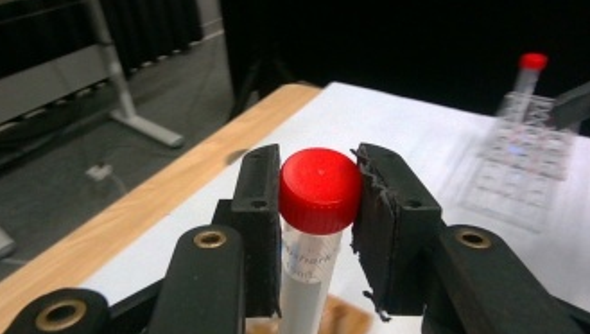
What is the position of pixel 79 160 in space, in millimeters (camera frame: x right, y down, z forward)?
(-920, -27, 1627)

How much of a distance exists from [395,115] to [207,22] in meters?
2.475

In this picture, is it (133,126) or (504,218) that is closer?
(504,218)

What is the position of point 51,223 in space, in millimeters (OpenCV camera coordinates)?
(-859, 199, 1335)

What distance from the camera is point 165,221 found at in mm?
440

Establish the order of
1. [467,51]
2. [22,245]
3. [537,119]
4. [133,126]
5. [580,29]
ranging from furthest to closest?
[133,126], [22,245], [467,51], [580,29], [537,119]

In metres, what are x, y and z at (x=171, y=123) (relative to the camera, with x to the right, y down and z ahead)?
(-0.596, -0.211, 1.855)

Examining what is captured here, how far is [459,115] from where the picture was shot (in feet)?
1.964

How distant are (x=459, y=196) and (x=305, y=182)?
40.9cm

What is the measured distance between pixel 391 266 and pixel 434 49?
114.2 cm

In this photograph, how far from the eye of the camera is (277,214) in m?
0.079

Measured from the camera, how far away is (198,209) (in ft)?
1.491

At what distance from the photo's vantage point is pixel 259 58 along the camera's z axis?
1614 mm

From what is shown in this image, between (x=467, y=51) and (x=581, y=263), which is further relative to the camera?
(x=467, y=51)

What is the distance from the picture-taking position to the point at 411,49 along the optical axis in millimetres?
1152

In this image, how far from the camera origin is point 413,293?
0.263ft

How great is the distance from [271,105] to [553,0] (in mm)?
663

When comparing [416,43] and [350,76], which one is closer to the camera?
[416,43]

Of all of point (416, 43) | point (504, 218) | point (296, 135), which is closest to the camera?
point (504, 218)

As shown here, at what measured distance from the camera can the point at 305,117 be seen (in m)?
0.615

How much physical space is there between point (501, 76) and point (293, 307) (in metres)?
1.058

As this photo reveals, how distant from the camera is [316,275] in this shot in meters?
0.111

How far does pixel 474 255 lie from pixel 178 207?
0.426m
